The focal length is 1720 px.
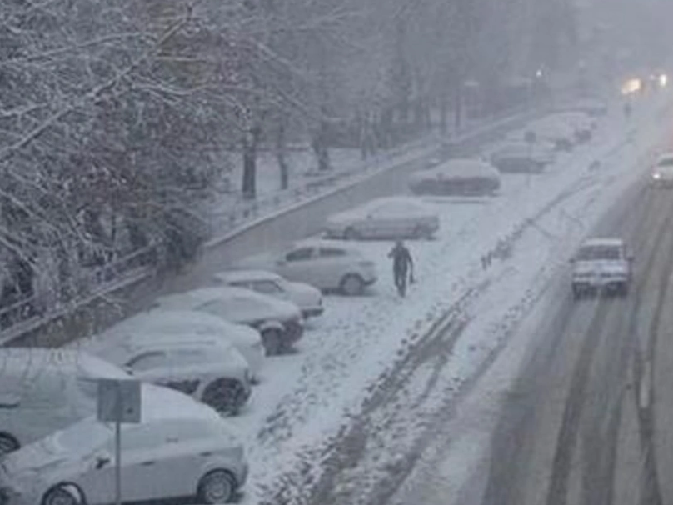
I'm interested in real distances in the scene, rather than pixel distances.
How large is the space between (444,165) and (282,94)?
15.8 meters

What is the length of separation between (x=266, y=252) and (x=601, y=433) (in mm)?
18995

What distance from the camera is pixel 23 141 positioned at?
51.7 feet

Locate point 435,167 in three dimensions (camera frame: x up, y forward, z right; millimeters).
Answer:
(2917, 58694, 3372)

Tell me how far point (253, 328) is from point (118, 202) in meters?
7.05

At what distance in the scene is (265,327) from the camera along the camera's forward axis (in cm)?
2812

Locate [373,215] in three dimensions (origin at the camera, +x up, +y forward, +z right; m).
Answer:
(0.95, 43.98, 0.95)

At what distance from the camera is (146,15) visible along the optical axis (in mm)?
22285

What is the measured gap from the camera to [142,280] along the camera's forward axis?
31.6 metres

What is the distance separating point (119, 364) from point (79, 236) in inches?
282

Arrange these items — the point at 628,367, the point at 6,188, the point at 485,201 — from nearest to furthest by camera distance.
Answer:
the point at 6,188
the point at 628,367
the point at 485,201

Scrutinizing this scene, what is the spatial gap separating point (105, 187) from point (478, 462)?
5.43 meters

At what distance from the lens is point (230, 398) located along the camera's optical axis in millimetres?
23438

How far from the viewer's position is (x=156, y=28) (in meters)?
19.5

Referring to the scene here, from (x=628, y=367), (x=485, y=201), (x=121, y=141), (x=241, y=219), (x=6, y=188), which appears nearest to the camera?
(x=6, y=188)

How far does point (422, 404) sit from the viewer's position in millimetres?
23875

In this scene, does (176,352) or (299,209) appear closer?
(176,352)

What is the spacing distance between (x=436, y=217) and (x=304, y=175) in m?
11.0

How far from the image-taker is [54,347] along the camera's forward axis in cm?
2418

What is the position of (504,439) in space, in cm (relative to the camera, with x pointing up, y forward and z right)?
(-234, 2151, 210)

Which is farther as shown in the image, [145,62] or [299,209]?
[299,209]

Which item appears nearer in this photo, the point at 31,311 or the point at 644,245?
the point at 31,311

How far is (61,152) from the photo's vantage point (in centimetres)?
1683
